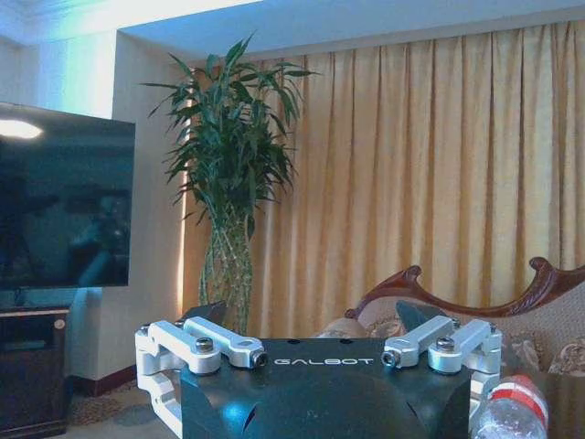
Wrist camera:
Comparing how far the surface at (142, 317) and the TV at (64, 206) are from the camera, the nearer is the TV at (64, 206).
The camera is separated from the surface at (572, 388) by 1.9ft.
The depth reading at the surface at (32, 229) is 6.0ft.
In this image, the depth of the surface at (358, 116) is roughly 8.2ft.
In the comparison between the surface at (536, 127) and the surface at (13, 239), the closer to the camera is the surface at (13, 239).
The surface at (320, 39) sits 7.7ft from the camera.
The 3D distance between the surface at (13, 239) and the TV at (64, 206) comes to 0.9ft.
